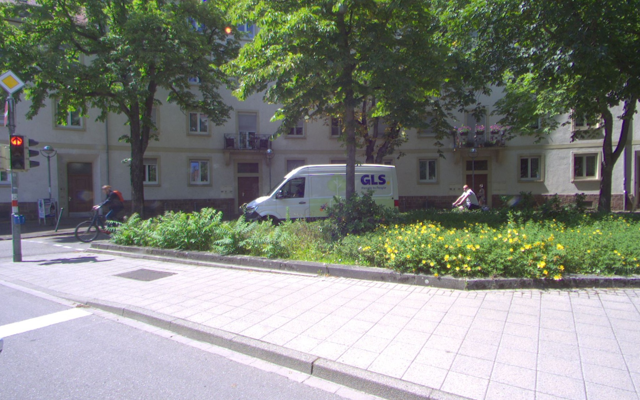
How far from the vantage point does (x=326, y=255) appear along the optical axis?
7332 millimetres

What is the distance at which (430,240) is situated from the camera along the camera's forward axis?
5361 mm

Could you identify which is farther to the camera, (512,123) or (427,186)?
(427,186)

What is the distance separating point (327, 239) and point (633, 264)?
16.3ft

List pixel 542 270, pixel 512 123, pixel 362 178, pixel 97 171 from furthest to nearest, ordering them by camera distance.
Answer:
pixel 97 171 > pixel 512 123 > pixel 362 178 > pixel 542 270

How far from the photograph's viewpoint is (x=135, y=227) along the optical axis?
991 centimetres

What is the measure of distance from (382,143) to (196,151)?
12.3m

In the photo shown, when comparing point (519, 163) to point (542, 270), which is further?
point (519, 163)

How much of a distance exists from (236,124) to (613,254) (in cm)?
2121

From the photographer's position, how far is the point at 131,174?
21.0 m

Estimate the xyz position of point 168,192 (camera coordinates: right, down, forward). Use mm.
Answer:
(-9289, -470, 21843)

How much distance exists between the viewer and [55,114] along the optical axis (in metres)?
19.2

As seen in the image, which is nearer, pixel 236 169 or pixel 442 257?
pixel 442 257

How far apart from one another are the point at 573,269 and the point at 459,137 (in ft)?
66.4

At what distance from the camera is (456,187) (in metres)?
23.9

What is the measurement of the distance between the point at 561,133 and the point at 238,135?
2043cm

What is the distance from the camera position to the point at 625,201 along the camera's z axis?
2111 centimetres

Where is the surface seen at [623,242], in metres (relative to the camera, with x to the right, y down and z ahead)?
(4.51, 0.61, 5.31)

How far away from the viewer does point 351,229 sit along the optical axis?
7562 mm

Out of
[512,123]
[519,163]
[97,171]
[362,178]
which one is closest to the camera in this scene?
[362,178]

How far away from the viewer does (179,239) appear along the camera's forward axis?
8537 millimetres

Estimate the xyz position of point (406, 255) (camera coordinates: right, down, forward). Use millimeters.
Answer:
(1313, 804, 5410)

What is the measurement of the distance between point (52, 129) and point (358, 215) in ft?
63.8
